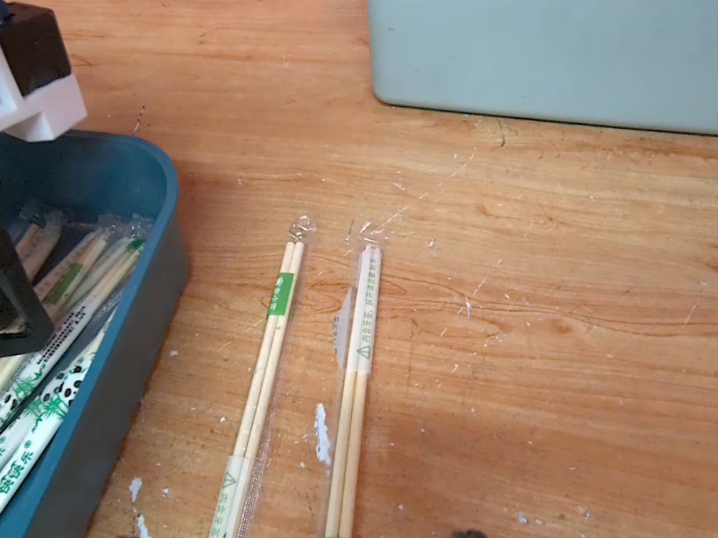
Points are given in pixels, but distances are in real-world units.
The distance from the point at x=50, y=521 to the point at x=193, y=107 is 0.30 metres.
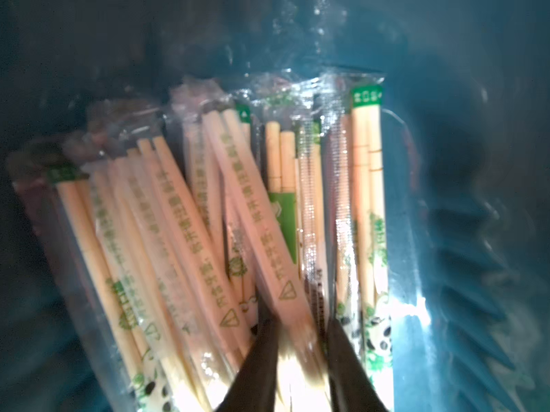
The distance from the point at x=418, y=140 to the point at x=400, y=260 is 0.05 metres.
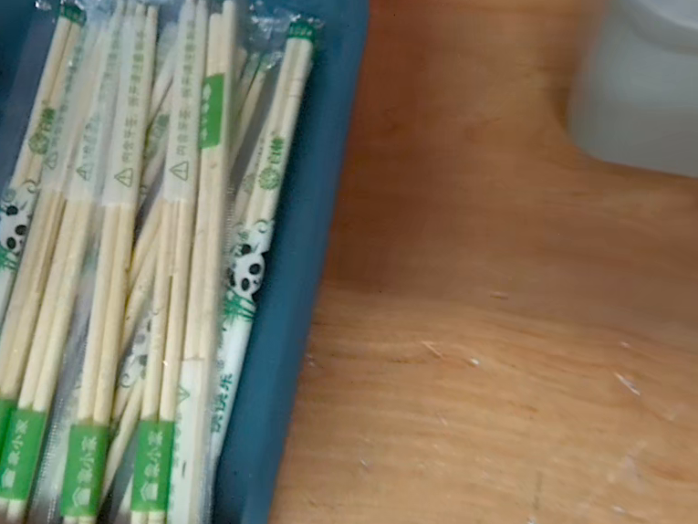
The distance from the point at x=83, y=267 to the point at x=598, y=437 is 0.19 metres.
